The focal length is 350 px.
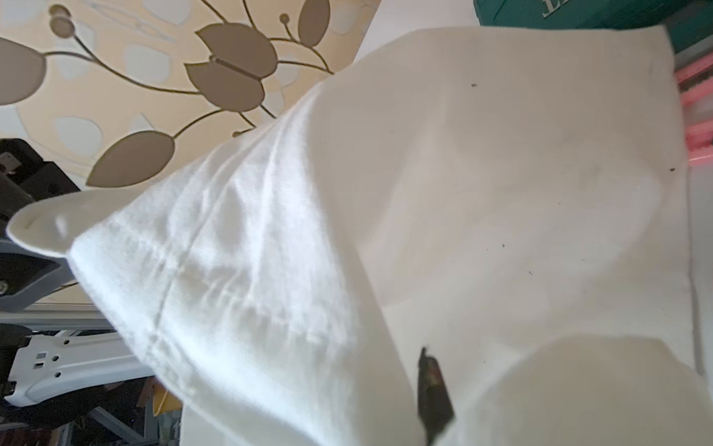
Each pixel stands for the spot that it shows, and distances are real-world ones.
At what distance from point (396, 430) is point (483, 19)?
1.211 feet

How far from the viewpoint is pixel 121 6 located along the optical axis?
0.559 metres

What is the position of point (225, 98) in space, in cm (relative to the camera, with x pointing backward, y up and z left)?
(-69.2, 22.6, 24.7)

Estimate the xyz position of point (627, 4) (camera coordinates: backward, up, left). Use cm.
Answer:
(-22.7, 15.3, -20.5)

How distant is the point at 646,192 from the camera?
225mm

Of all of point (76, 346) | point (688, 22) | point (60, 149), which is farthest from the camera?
point (60, 149)

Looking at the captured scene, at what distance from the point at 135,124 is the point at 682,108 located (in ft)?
2.518

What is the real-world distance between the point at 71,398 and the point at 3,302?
1.039 ft

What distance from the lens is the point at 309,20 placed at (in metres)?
0.666

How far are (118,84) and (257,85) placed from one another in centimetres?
21.7

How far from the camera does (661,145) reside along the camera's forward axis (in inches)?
8.88

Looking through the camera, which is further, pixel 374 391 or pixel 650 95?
pixel 650 95

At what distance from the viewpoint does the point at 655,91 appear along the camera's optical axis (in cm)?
22.7

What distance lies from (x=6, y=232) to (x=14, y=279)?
36 millimetres

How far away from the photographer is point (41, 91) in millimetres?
586

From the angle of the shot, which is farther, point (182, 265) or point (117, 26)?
point (117, 26)

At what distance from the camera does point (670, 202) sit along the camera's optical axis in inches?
8.87

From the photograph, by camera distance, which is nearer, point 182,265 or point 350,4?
point 182,265

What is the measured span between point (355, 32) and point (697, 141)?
634mm

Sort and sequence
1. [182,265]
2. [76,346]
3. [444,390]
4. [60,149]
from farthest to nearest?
1. [60,149]
2. [76,346]
3. [182,265]
4. [444,390]

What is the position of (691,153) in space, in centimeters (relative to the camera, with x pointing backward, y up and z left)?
(-22.2, 4.6, -24.2)

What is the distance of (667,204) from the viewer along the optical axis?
22.6 cm

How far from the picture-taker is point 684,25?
0.690ft
